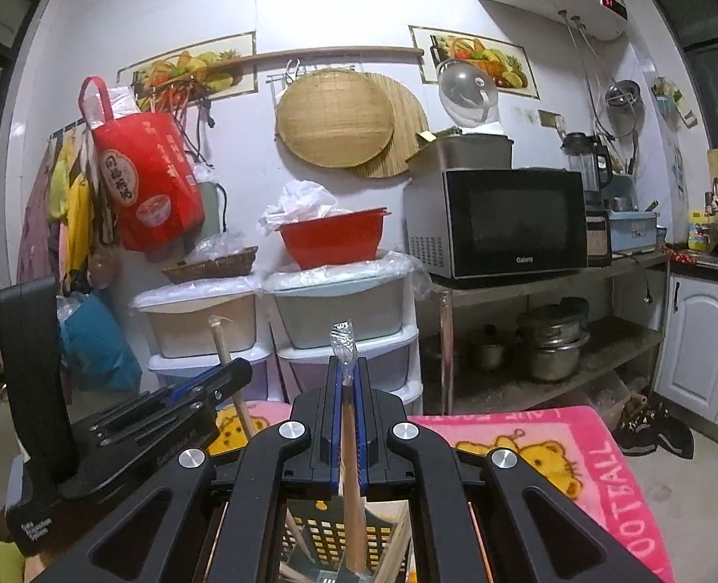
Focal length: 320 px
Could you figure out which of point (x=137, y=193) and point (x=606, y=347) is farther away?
Point (x=606, y=347)

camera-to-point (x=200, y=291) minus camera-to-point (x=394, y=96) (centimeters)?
About -28.7 centimeters

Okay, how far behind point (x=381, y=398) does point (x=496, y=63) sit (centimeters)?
About 91.9 centimeters

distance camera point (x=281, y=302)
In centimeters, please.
About 71.5 centimeters

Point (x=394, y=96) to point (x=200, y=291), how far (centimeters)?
About 88.1 centimeters

